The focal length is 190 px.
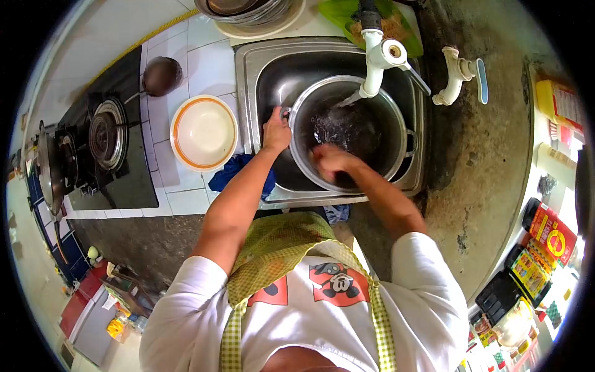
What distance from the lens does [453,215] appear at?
36.1 cm

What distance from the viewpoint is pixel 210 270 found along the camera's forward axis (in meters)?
0.213

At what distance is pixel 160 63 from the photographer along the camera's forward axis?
0.277m

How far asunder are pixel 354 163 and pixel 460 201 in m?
0.288

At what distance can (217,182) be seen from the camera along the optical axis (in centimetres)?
45.8

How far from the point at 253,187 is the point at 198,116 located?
0.756 ft

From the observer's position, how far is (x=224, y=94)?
0.391 meters

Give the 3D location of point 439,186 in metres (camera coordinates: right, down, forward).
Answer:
(0.387, -0.018, 0.421)

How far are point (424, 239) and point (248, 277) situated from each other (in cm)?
27.3

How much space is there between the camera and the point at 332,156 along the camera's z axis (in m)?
0.448

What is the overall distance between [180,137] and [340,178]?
1.482ft

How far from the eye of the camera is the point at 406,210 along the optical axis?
0.318 meters

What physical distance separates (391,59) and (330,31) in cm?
31.3

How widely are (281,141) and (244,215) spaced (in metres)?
0.190

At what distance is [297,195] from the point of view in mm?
493

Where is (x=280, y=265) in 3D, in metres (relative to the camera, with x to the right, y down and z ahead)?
(-0.025, 0.097, 0.241)

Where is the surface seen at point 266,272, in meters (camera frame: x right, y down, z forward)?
(-0.042, 0.101, 0.227)

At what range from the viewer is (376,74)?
0.187m
